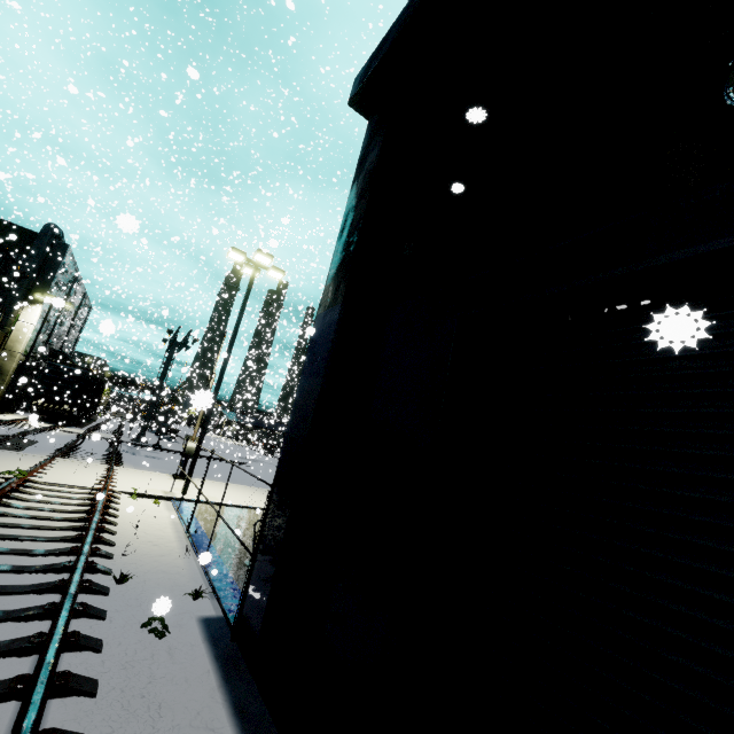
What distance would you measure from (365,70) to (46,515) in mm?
11979

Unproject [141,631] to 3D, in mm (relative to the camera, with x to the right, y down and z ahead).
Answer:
(-2965, 3478, 4828)

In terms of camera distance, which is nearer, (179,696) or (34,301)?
(179,696)

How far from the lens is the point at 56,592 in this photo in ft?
16.8

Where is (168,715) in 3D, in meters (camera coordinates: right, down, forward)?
(-1.96, 3.44, 3.62)

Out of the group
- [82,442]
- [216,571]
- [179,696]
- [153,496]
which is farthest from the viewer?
[82,442]

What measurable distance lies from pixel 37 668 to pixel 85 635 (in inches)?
28.7

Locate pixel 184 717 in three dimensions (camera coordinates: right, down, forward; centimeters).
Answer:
(-181, 347, 364)

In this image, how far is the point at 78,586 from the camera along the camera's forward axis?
5230 mm

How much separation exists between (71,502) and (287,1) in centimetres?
1225

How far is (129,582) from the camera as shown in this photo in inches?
241

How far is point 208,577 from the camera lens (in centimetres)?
693

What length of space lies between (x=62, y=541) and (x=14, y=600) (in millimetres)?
2478

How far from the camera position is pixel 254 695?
4.17m

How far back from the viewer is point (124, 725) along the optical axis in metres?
3.33

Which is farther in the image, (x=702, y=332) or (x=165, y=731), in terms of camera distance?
(x=165, y=731)

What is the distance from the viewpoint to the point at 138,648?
4461 mm

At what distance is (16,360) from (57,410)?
5.10 meters

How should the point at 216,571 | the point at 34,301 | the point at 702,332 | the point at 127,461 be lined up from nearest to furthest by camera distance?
the point at 702,332
the point at 216,571
the point at 127,461
the point at 34,301

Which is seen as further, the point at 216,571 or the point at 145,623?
the point at 216,571

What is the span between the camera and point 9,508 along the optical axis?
823 cm

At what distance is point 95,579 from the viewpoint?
5.80m

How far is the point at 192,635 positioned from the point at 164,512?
7272mm
